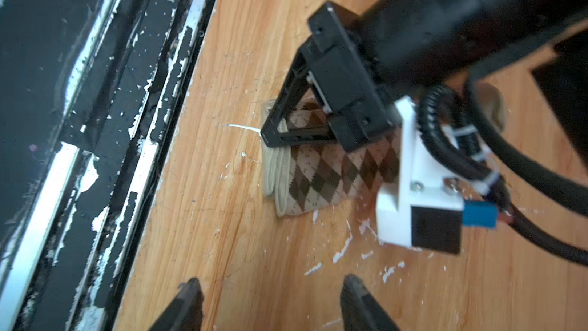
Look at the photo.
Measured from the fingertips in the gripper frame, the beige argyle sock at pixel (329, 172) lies 5 cm right, 3 cm down and 13 cm forward.
